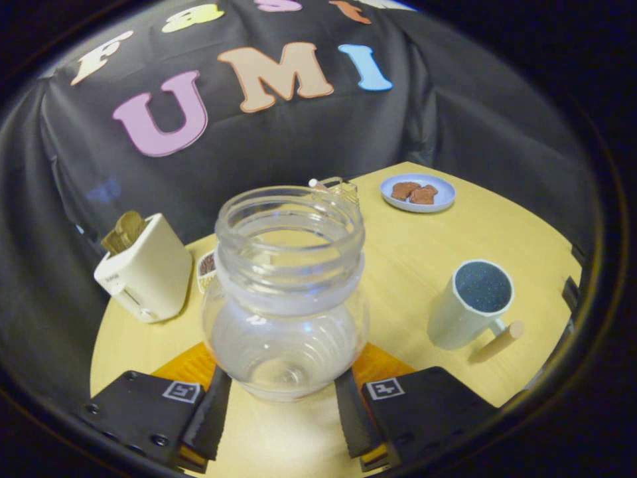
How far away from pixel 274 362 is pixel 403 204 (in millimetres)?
464

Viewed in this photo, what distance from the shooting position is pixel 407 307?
27.1 centimetres

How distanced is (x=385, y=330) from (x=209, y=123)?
2.316 feet

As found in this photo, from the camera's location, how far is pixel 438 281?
0.968 ft

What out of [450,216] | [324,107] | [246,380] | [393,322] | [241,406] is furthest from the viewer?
[324,107]

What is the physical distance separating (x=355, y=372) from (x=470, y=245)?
0.373 meters

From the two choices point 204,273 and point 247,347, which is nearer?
point 247,347

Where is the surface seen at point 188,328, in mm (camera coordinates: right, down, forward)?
(-213, 174, 288)

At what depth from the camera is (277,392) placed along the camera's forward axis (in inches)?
2.96

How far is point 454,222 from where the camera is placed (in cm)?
40.9

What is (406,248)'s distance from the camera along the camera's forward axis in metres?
0.373

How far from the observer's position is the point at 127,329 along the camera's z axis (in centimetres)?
28.8

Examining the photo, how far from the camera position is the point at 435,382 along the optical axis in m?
0.062

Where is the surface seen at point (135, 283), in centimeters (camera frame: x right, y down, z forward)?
(-27.9, 7.7, 24.0)

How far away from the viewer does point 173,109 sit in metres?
0.417

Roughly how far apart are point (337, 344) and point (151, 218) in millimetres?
459

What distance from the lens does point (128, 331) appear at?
28.3cm

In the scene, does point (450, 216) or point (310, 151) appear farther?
point (310, 151)

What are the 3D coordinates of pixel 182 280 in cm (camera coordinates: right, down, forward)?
(-25.7, 9.0, 34.8)

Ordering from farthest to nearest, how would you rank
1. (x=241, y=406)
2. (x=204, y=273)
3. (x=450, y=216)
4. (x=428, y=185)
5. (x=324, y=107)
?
1. (x=324, y=107)
2. (x=428, y=185)
3. (x=450, y=216)
4. (x=204, y=273)
5. (x=241, y=406)

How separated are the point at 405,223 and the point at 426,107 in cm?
79.7

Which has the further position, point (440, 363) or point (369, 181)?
point (369, 181)

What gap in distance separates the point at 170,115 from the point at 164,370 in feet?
2.305
